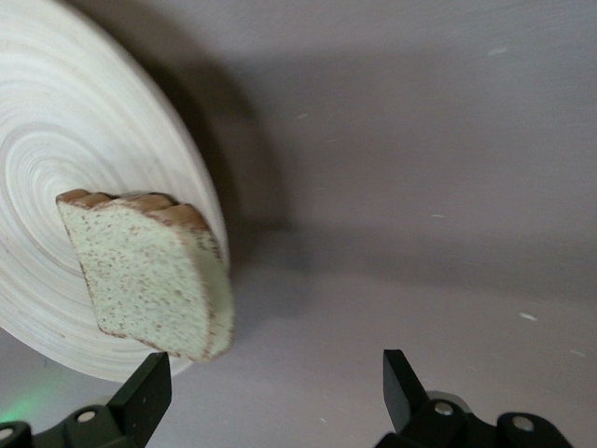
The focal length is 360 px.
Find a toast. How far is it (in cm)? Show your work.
Pixel: (149, 280)
Opposite edges: (127, 195), (183, 358)
Span in pixels = √((183 - 127)² + (358 - 195)²) = 172 px
Physical span ≈ 11.2 cm
Distance = focal length · physical span / span in pixels = 360 · 11.2 / 172 = 23.4 cm
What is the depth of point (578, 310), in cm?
20.5
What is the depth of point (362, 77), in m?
0.188
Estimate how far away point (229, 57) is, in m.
0.204
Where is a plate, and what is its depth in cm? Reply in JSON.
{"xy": [55, 169], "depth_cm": 25.5}
